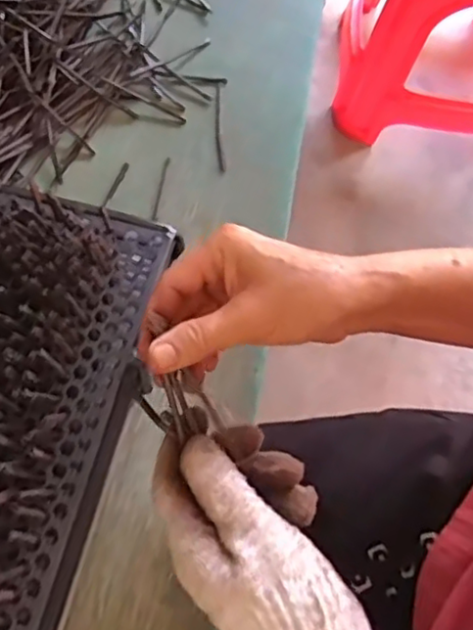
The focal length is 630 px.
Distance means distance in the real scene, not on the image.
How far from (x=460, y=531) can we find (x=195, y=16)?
19.37 inches

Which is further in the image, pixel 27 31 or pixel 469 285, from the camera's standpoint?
pixel 27 31

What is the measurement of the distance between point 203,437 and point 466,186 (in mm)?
1045

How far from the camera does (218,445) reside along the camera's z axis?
378 millimetres

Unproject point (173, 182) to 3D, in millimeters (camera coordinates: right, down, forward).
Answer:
(-55, -118, 537)

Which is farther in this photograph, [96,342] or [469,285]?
[96,342]

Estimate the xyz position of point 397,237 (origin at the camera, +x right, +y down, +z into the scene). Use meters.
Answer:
(0.316, -0.163, 1.253)

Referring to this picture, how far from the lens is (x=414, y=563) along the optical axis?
1.548 ft

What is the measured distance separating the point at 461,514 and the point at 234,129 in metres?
0.339

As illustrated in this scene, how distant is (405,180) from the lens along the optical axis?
123.7cm

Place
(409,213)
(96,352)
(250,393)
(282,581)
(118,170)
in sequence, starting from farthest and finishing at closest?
(409,213), (118,170), (250,393), (96,352), (282,581)

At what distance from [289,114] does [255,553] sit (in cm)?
38.4

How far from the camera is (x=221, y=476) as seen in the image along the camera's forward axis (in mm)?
359

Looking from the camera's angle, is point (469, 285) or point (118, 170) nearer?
point (469, 285)

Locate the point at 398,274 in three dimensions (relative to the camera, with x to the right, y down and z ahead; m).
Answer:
(0.088, -0.026, 0.355)

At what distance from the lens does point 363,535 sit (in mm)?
498

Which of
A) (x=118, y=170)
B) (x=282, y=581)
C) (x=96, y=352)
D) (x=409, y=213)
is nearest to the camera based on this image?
(x=282, y=581)

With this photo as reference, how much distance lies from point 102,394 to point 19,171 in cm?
22.9

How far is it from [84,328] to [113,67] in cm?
28.2

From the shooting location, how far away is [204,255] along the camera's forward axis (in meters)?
0.359

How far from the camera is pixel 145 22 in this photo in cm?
58.7

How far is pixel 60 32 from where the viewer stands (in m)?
0.531

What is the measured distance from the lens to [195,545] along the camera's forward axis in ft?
1.145
